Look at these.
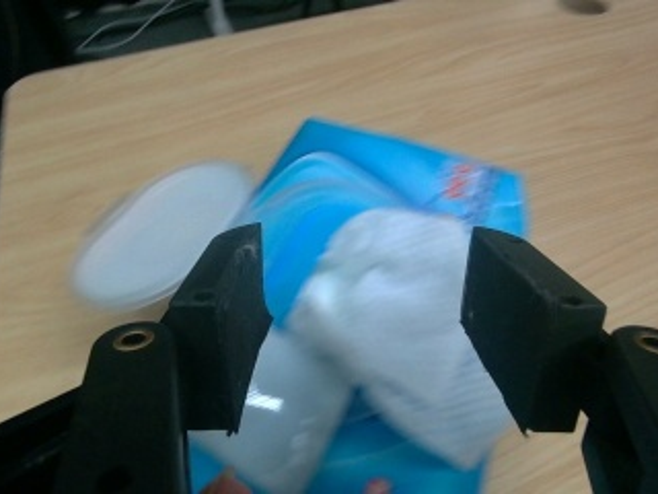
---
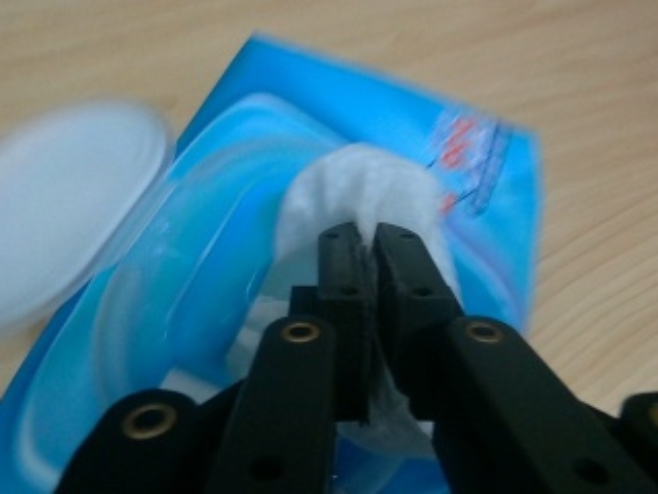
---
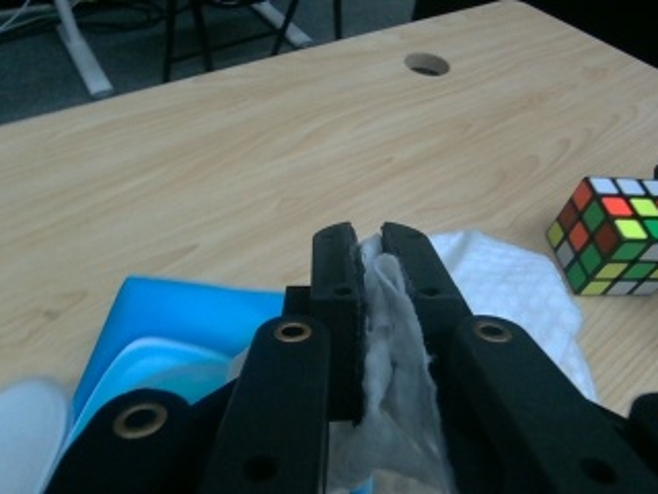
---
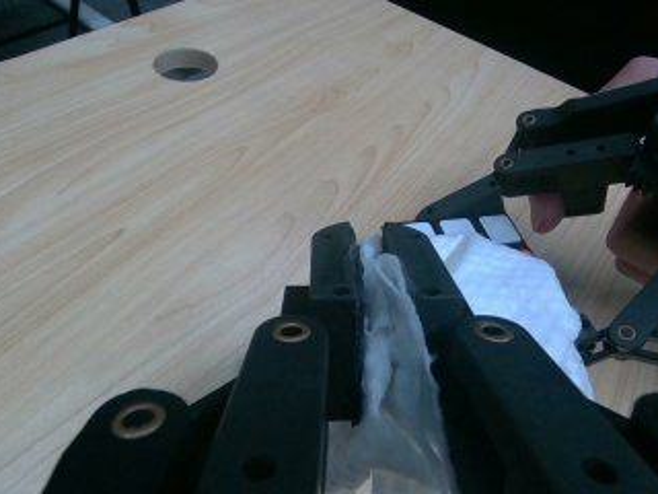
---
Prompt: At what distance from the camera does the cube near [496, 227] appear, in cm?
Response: 18.4 cm from the camera.

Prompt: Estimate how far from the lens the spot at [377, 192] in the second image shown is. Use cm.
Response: About 11.2 cm.

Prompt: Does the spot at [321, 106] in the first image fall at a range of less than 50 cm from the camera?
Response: yes

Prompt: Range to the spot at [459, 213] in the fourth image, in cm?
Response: It's about 18.4 cm away.

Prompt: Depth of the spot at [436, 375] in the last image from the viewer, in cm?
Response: Looks like 7.4 cm.

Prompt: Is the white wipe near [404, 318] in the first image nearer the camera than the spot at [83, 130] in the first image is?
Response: yes

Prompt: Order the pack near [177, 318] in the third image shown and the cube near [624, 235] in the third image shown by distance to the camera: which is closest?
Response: Closer: the pack

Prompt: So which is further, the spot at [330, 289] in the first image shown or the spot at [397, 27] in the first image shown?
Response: The spot at [397, 27] in the first image shown is further away.

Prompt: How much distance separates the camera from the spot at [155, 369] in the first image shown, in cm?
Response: 6.3 cm or so.

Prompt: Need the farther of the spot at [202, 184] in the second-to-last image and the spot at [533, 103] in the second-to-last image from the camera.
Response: The spot at [533, 103] in the second-to-last image is the more distant one.

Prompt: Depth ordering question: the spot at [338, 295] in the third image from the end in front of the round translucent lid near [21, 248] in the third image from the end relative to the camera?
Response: yes

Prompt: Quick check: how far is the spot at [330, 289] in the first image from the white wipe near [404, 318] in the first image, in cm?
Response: roughly 2.7 cm

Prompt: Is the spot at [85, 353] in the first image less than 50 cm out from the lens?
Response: yes

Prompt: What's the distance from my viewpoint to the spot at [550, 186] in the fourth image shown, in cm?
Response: About 18.7 cm.

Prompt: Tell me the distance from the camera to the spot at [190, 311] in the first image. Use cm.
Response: The depth is 7.1 cm.

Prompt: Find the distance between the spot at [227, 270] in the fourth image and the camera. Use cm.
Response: It's 24.0 cm away.

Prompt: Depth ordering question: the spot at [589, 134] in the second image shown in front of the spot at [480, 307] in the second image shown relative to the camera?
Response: no

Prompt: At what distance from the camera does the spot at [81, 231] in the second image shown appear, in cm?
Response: It's about 18.9 cm away.

